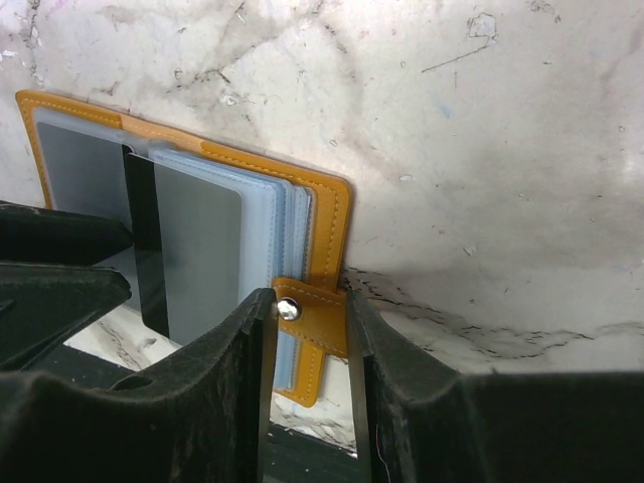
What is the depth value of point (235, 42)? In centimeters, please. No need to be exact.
14

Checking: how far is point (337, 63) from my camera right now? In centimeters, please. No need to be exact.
13

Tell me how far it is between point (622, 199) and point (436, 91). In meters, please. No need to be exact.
0.05

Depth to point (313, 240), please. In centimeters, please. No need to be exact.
15

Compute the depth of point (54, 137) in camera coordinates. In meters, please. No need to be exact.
0.19

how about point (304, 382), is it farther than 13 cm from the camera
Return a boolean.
True

